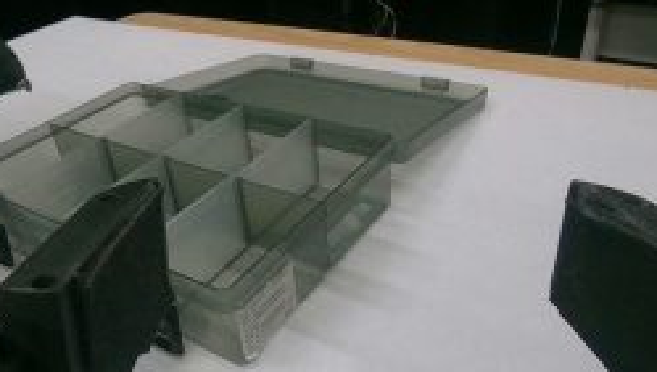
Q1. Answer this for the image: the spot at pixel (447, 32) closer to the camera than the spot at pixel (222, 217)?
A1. nope

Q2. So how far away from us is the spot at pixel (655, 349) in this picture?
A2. 7.9 centimetres

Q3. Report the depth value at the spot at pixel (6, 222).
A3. 26.7 centimetres

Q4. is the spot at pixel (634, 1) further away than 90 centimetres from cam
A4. yep

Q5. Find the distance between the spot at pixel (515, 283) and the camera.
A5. 25.2 centimetres

